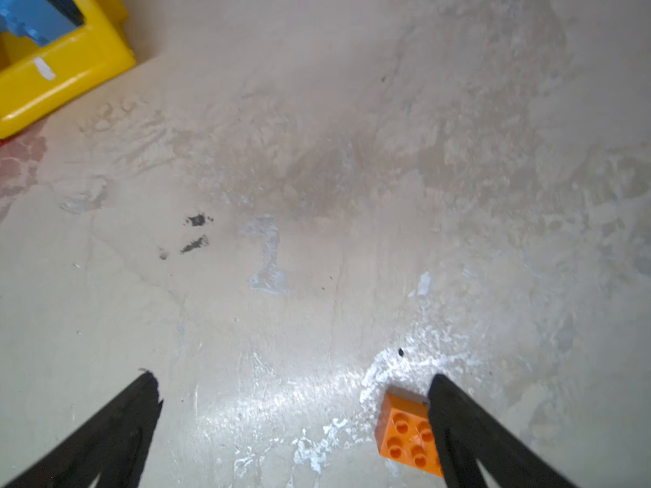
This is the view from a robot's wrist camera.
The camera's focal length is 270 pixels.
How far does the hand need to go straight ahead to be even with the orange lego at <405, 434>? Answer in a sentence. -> The remaining forward travel before the fingers are even with the orange lego at <405, 434> is 4.6 centimetres.
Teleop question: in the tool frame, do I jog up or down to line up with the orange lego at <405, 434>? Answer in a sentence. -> To aim directly at the orange lego at <405, 434>, the end effector must shift, in its own frame, down.
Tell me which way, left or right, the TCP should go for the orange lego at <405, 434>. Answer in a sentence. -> Relative to the gripper, the orange lego at <405, 434> is on the right.
